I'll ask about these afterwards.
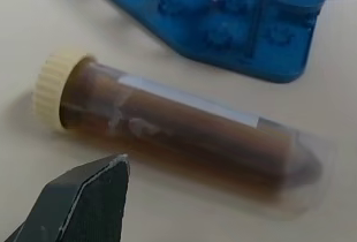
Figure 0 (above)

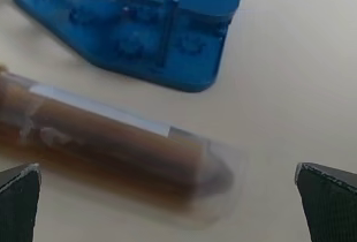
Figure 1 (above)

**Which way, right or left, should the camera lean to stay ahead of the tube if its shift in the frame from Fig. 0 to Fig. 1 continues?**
left

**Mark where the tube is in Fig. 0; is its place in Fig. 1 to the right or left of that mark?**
left

